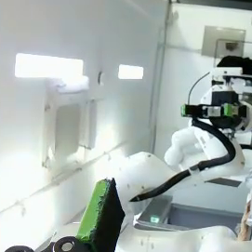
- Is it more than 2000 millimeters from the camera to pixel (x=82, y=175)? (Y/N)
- Y
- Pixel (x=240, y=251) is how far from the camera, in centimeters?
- approx. 77 centimeters
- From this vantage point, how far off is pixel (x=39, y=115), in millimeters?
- approx. 3259 millimeters
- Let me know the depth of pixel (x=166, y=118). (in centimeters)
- approx. 683 centimeters
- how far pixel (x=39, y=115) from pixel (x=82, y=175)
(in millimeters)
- approx. 1369 millimeters
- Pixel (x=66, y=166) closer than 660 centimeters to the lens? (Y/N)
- Y
